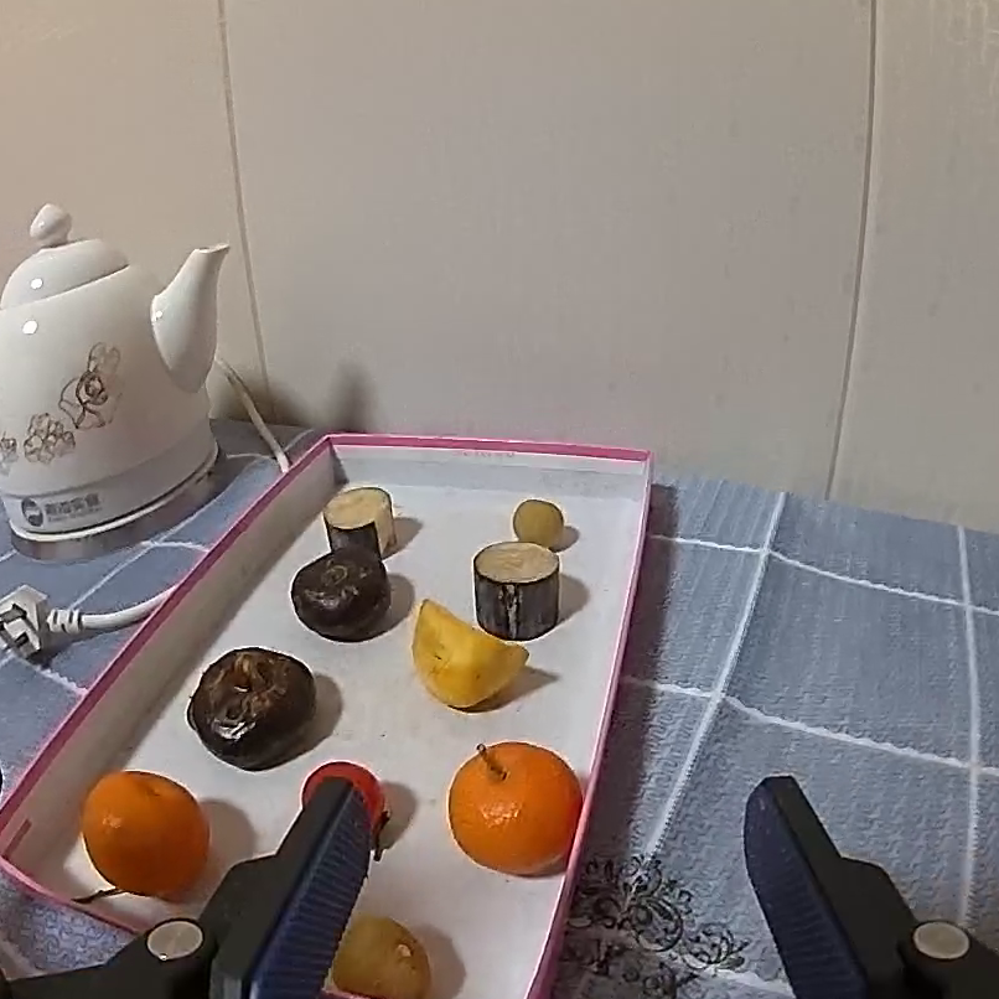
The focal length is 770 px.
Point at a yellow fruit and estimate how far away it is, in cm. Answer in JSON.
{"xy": [464, 667], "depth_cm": 26.5}
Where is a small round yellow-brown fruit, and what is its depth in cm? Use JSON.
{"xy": [382, 963], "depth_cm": 17.9}
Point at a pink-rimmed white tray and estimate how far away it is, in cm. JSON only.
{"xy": [492, 930], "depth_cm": 20.7}
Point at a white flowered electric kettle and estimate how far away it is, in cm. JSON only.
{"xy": [86, 420], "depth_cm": 34.9}
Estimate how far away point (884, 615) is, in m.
0.326
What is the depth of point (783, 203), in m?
0.342
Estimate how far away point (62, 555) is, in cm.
38.1
